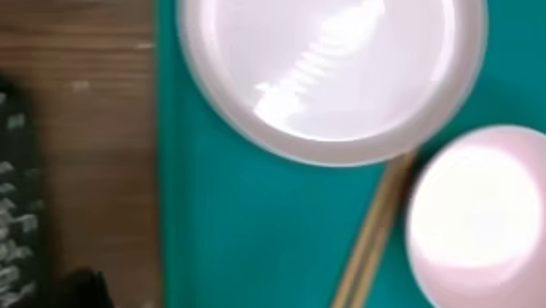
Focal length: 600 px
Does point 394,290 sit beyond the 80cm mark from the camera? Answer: no
